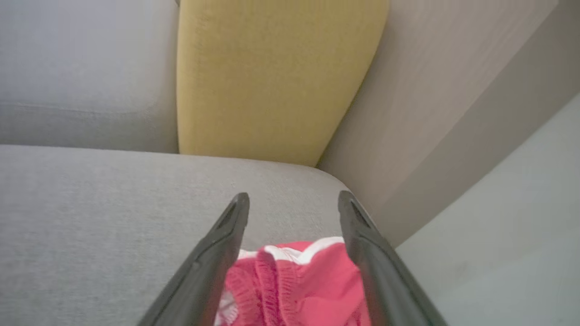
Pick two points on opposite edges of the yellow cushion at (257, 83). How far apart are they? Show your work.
Physical span ~ 30.9 cm
Edges: (177, 83), (360, 83)
Span in pixels = 360 - 177 = 183 px
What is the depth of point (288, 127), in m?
0.407
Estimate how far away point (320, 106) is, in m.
0.396
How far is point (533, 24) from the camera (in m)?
0.220
